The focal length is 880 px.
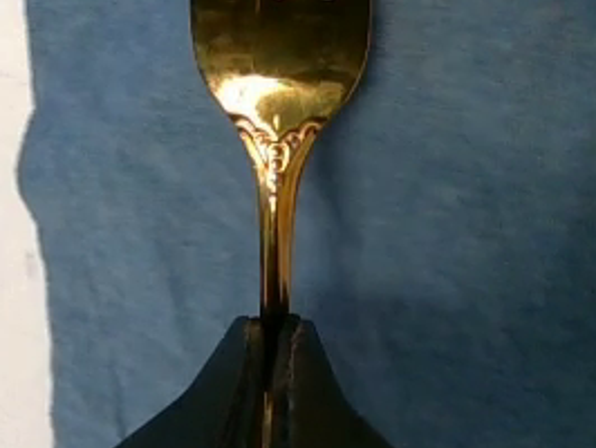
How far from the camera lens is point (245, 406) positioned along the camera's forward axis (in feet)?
0.343

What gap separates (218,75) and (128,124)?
45 millimetres

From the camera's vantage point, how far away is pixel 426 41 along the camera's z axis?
137 millimetres

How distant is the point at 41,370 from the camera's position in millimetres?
218

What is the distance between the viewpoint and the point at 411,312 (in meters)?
0.153

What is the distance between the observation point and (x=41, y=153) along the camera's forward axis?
0.632ft

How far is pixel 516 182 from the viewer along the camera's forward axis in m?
0.136

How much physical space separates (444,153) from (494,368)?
3.8cm

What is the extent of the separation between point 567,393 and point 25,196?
125mm

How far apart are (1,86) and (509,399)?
12.6cm

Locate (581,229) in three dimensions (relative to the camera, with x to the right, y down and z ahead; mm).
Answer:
(43, 1, 132)

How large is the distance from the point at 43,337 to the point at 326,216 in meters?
0.092

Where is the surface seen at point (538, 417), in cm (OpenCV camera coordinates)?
(4.1, 3.3, 14.6)

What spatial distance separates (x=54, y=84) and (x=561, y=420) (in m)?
0.119

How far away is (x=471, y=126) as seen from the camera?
0.137 m

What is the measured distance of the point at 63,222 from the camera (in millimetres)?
195

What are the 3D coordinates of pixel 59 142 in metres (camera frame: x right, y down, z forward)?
(-0.051, -0.017, 0.188)

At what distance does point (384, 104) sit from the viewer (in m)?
0.144
